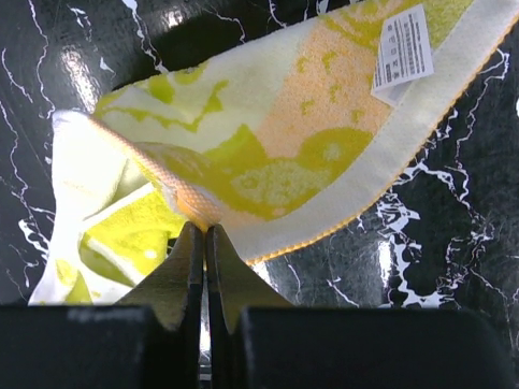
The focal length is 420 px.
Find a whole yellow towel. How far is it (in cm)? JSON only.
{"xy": [268, 142], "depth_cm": 22.8}
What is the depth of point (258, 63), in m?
0.23
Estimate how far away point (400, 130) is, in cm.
20.7
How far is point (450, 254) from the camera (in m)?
0.28
